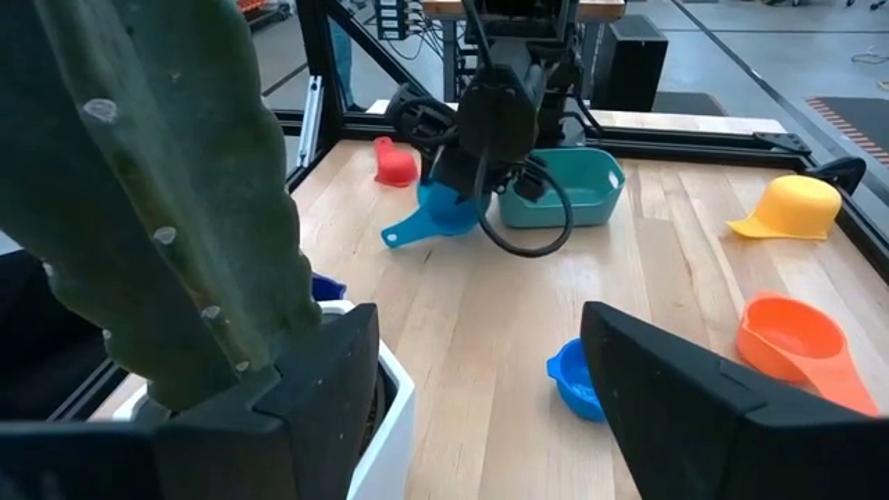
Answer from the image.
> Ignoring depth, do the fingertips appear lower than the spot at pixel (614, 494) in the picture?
No
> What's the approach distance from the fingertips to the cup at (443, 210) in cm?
Approx. 40.0 centimetres
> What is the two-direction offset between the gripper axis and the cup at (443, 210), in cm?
Left by 1.0 centimetres, down by 8.7 centimetres
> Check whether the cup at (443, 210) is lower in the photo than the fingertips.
No
